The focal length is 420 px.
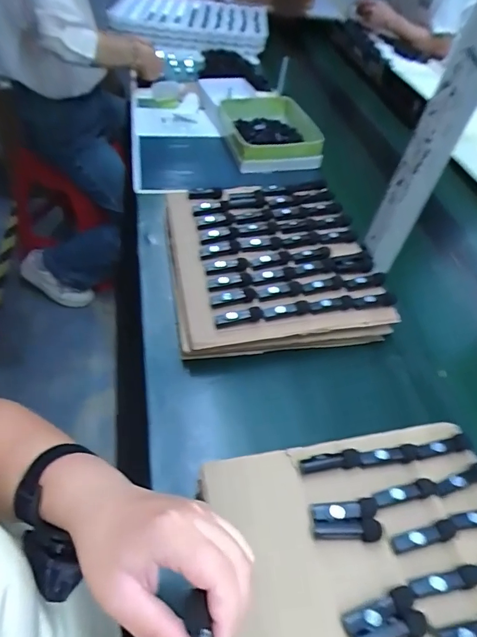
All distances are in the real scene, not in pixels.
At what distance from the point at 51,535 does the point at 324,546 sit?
0.233 m

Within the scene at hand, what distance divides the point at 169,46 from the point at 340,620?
1.653 m

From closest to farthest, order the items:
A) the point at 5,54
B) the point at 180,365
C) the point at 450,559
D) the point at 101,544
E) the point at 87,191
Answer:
the point at 101,544 → the point at 450,559 → the point at 180,365 → the point at 5,54 → the point at 87,191

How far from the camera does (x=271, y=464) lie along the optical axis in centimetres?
42.6

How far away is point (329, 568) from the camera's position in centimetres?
36.8

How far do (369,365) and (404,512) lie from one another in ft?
0.759

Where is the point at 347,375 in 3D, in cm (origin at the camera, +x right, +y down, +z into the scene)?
(16.0, 8.3, 61.1)

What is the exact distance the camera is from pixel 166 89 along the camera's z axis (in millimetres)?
1126

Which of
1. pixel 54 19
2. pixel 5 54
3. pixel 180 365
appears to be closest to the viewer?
pixel 180 365

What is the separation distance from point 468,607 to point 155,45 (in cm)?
163.5

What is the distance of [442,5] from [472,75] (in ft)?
4.226

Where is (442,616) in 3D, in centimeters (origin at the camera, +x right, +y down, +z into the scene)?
(17.2, 25.1, 35.1)

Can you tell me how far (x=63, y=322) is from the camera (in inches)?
56.76

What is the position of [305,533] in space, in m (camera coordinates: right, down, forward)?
(0.062, 0.198, 0.384)

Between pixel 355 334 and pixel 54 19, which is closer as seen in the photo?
pixel 355 334

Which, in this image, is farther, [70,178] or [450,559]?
[70,178]

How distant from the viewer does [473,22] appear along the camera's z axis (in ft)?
1.458

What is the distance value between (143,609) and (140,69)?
1.237 metres

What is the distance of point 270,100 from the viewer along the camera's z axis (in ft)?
3.323

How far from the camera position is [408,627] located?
0.337 meters

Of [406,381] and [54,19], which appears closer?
[406,381]

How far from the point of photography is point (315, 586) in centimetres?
35.5

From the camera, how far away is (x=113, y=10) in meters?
1.322
